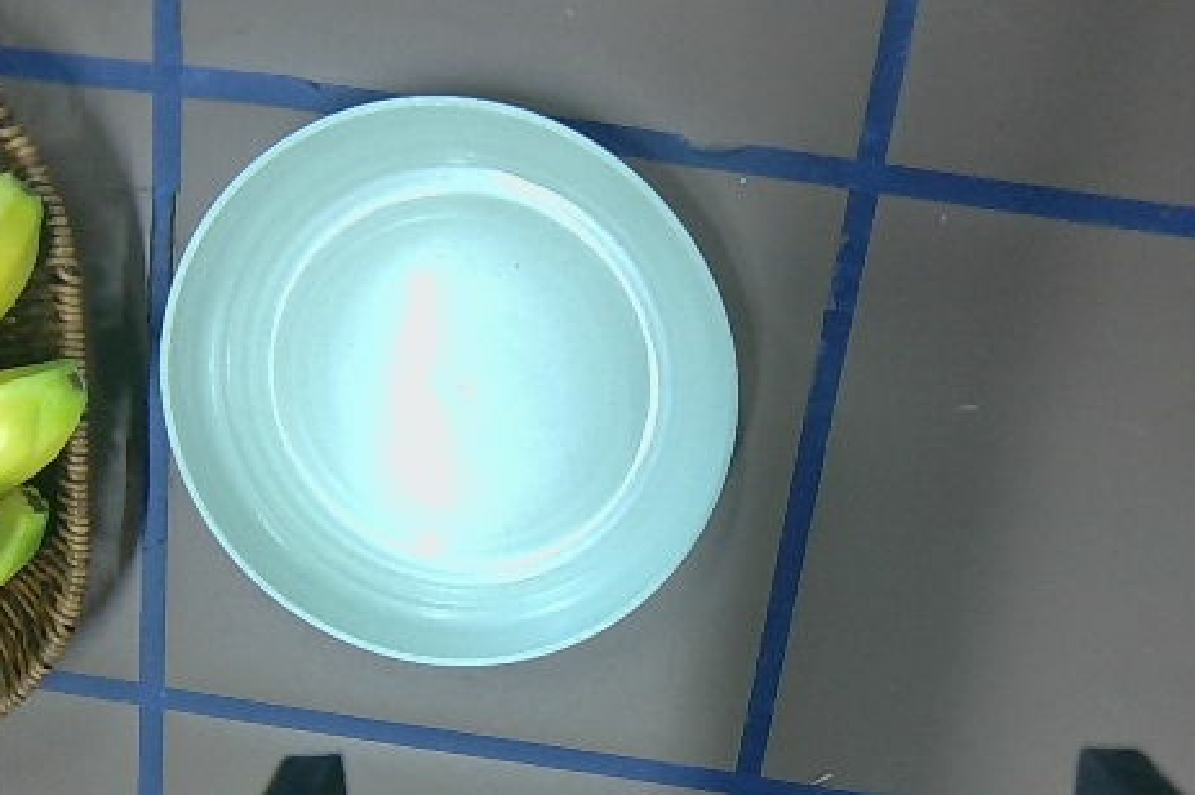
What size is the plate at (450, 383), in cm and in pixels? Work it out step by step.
Actual size ~ 19.5 cm
Edge pixels: (163, 380), (736, 380)
Size in the image = 736 - 163 = 573 px
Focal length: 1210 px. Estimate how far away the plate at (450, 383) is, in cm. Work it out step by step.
Depth = focal length * actual size / size in the image = 1210 * 19.5 / 573 = 41.2 cm
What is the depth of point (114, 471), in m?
0.45
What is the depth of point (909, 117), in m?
0.40
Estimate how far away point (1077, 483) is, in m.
0.43
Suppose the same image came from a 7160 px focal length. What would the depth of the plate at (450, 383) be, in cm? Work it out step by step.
Depth = focal length * actual size / size in the image = 7160 * 19.5 / 573 = 243.7 cm
